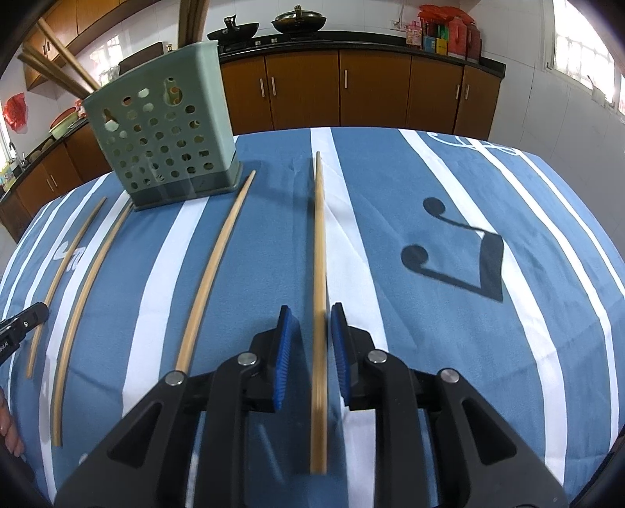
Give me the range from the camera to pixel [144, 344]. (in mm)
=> Looks like 117mm.
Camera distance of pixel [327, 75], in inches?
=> 39in or so.
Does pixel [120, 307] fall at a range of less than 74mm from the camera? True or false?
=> false
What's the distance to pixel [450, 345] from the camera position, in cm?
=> Roughly 11cm from the viewpoint.
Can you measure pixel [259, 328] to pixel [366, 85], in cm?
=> Looks like 135cm.
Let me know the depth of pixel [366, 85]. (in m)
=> I'd estimate 1.03m.
